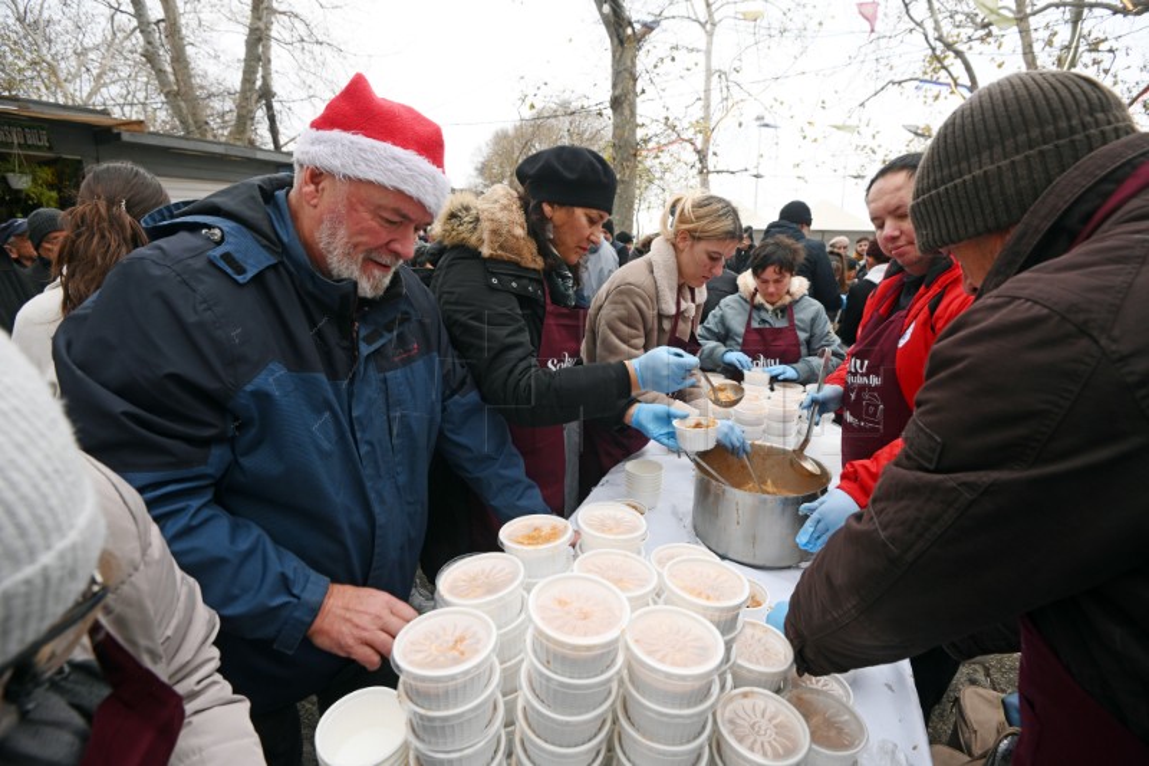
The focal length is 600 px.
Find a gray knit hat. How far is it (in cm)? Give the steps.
Pixel: (1010, 153)
Edge pixels: (912, 219), (1105, 86)
Apparent size = √((1105 - 912)² + (219 - 86)²) = 234 px
True size ≈ 29.6 cm
Distance = focal length × true size / apparent size = 600 × 29.6 / 234 = 75.9 cm
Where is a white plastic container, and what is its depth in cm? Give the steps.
Pixel: (445, 657)
Edge pixels: (405, 691), (490, 620)
Apparent size = √((490 - 405)² + (691 - 620)²) = 111 px
True size ≈ 12.3 cm
Distance = focal length × true size / apparent size = 600 × 12.3 / 111 = 66.5 cm
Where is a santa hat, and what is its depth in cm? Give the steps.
Pixel: (377, 144)
Edge pixels: (315, 118), (450, 184)
Apparent size = √((450 - 315)² + (184 - 118)²) = 150 px
True size ≈ 24.9 cm
Distance = focal length × true size / apparent size = 600 × 24.9 / 150 = 99.6 cm
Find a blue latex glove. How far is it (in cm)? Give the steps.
Pixel: (665, 370)
Edge pixels: (635, 371), (697, 368)
Apparent size = √((697 - 635)² + (371 - 368)²) = 62 px
True size ≈ 13.9 cm
Distance = focal length × true size / apparent size = 600 × 13.9 / 62 = 134.5 cm
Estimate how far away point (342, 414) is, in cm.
92.9
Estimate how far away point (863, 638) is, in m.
0.71
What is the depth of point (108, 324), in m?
0.79
